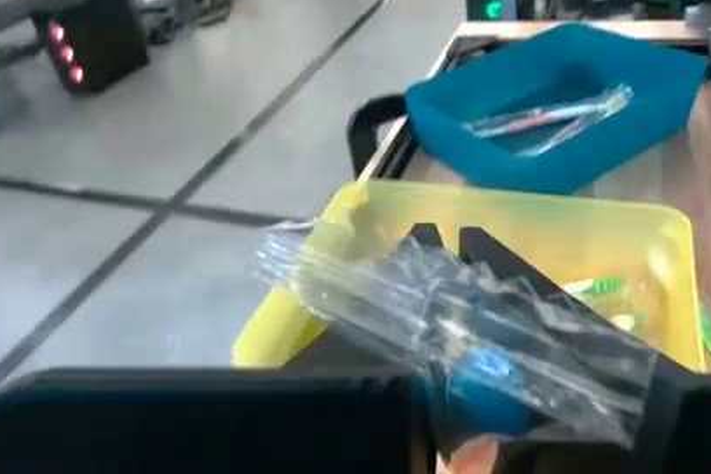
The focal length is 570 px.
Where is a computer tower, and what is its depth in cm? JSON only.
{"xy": [93, 35], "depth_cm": 305.9}
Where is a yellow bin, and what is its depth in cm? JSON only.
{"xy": [589, 239], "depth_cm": 41.3}
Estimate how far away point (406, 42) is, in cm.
317.8
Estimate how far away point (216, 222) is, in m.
2.004
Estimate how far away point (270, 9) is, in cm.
397.6
